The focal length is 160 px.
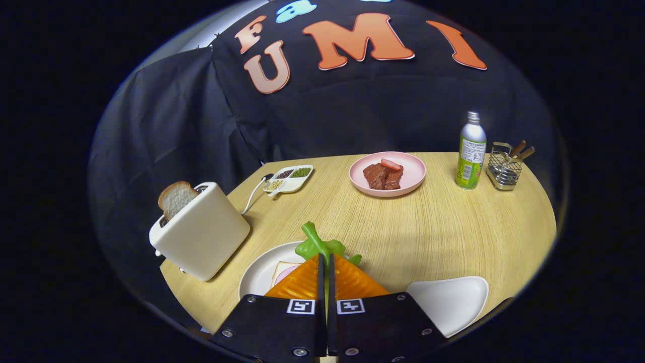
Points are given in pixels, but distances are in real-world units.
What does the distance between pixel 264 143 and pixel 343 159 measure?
671 mm

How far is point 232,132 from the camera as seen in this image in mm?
931

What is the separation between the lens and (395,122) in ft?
1.74

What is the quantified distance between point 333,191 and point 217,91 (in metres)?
1.16

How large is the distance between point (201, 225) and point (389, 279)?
34.2 centimetres

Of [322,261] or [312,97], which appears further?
[312,97]

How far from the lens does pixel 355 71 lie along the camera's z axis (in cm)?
45.3

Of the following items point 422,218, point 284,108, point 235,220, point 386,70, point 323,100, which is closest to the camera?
point 422,218

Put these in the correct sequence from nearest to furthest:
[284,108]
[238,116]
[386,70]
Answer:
[386,70], [284,108], [238,116]

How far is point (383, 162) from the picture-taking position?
16.02 inches

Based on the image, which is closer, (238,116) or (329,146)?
(329,146)

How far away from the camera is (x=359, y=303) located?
0.202 feet

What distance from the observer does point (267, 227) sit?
1.239ft

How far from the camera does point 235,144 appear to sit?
965 mm

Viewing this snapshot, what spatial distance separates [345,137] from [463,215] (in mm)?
582

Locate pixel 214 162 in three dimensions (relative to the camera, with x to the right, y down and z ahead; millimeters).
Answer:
(-742, -193, 902)

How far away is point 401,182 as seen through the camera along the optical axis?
371mm

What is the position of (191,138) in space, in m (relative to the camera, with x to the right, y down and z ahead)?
(-0.848, -0.352, 0.724)

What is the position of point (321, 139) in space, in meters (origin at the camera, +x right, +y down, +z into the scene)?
(-0.029, -0.270, 0.769)

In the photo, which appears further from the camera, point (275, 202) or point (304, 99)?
point (304, 99)

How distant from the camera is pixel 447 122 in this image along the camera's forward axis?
1.371 ft

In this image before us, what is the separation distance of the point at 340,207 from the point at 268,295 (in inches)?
12.06

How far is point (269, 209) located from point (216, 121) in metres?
0.90
